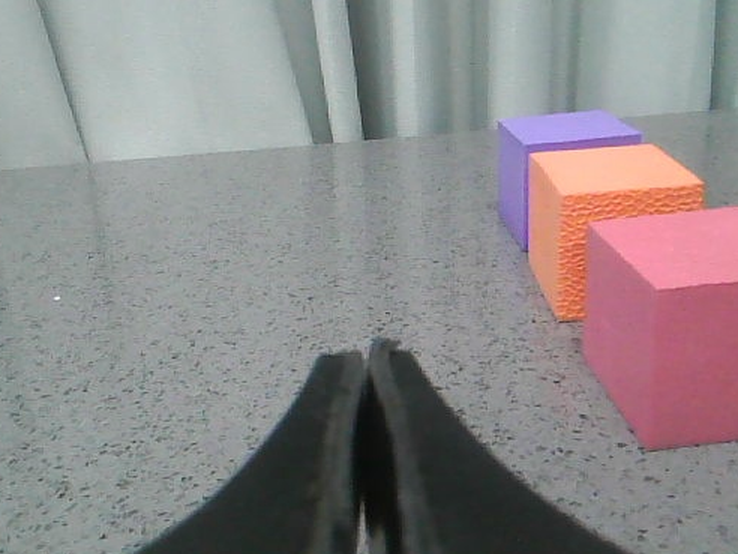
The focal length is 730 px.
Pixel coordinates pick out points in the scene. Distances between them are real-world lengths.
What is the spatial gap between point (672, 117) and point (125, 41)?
18.58 inches

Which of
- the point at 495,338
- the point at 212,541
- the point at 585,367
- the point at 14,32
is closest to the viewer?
the point at 212,541

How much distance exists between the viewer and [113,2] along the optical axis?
1.938 ft

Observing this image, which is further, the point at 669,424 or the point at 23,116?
the point at 23,116

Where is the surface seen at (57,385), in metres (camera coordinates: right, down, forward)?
(-0.130, 0.045, 0.313)

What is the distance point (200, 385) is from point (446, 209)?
0.728 ft

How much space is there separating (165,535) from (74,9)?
0.62 meters

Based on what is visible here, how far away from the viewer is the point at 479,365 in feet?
0.99

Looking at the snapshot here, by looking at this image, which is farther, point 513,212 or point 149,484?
point 513,212

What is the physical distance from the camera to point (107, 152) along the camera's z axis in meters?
0.65

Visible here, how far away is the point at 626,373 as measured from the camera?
0.846 ft

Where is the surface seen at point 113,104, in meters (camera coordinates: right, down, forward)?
(-0.220, -0.149, 0.627)

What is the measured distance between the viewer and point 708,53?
63.0 cm

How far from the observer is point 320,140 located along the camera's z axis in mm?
662

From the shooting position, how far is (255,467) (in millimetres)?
83

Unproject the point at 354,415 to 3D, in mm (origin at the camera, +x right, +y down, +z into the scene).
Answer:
(-2, 19, 101)

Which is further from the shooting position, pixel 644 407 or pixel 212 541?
pixel 644 407

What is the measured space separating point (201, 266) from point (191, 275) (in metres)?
0.01

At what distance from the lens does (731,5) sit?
632 millimetres

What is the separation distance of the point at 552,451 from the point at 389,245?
0.20 metres

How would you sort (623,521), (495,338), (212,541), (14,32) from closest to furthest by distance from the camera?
1. (212,541)
2. (623,521)
3. (495,338)
4. (14,32)

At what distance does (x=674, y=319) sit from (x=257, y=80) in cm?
47.5

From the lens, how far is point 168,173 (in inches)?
23.37
